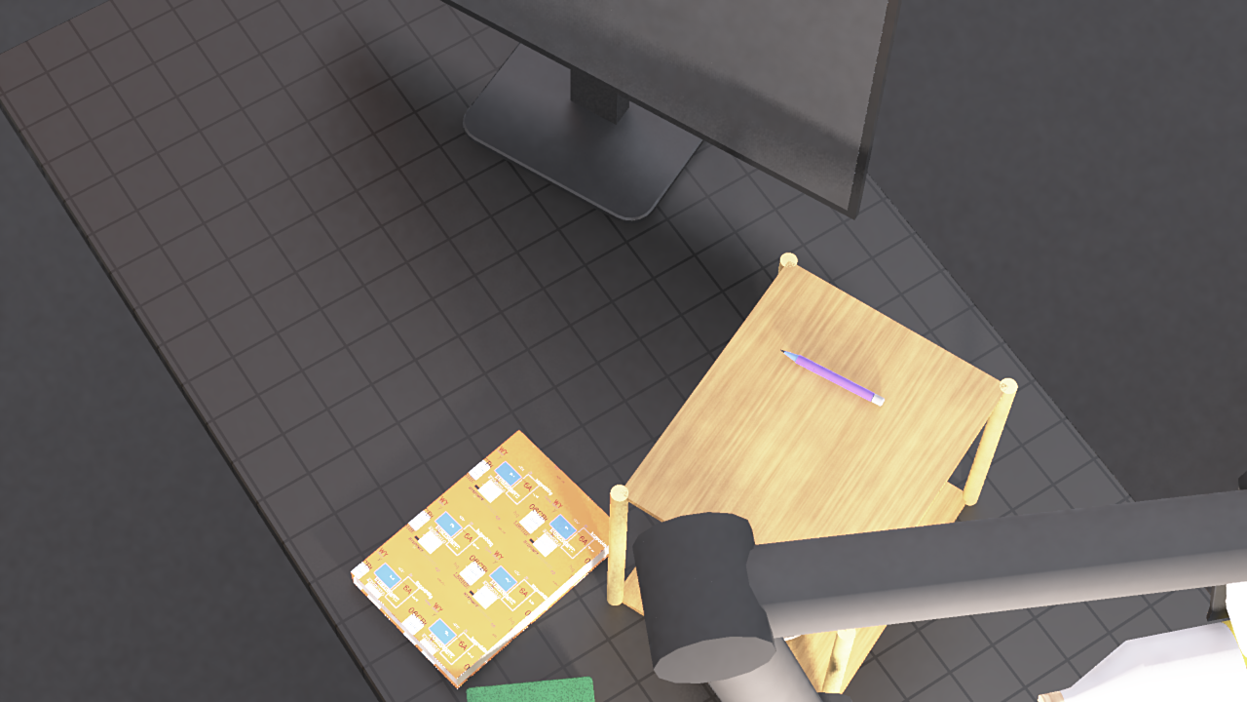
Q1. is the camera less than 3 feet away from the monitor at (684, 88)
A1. no

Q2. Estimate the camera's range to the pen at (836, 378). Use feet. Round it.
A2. 7 feet

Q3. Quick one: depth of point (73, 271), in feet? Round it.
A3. 11 feet

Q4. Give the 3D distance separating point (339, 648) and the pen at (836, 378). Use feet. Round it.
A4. 4 feet

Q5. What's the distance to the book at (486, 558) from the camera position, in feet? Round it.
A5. 7 feet

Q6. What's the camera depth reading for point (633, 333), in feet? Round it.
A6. 8 feet

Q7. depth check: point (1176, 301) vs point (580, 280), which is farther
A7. point (1176, 301)

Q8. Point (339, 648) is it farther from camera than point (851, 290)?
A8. yes

